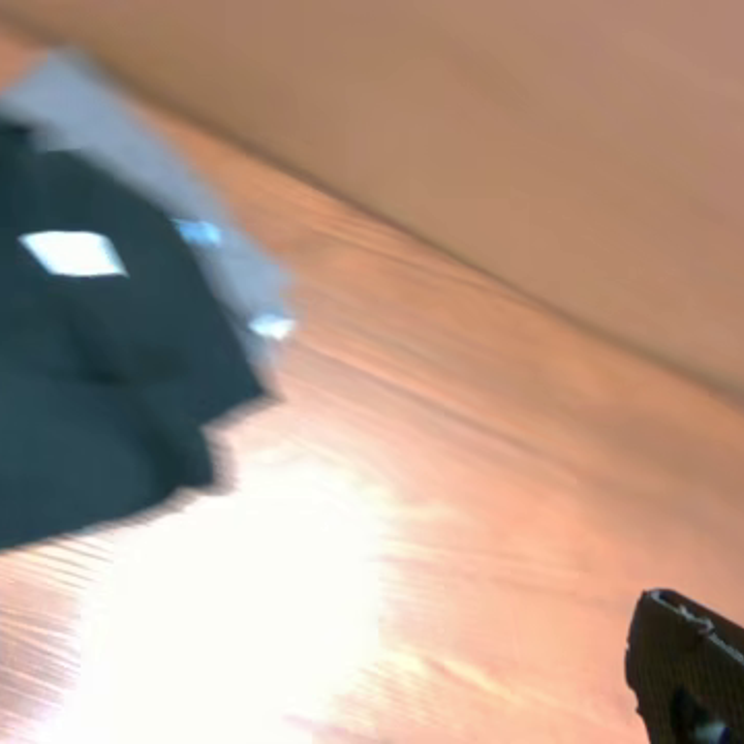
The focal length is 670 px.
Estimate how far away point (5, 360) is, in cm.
30.6
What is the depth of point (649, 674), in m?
0.089
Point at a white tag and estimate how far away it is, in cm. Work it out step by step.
Location: (75, 255)
Opposite edges: (32, 254), (116, 254)
Apparent size = 116 − 32 = 84 px
True size ≈ 4.4 cm
Depth = focal length × true size ÷ apparent size = 670 × 4.4 ÷ 84 = 35.1 cm
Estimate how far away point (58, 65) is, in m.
0.467
